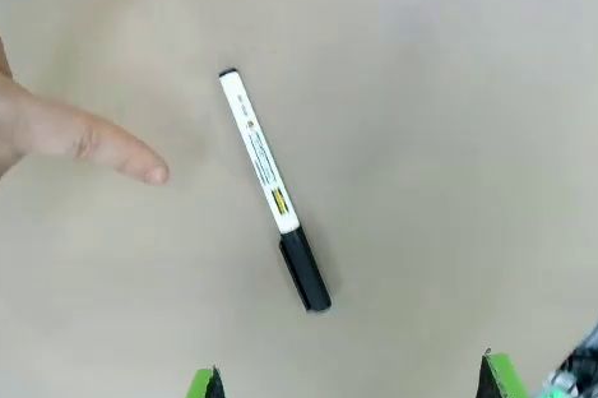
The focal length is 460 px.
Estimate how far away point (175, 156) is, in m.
0.24
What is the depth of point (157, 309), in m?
0.28
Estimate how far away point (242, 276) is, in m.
0.26
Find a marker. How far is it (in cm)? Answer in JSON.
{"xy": [293, 245], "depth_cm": 24.4}
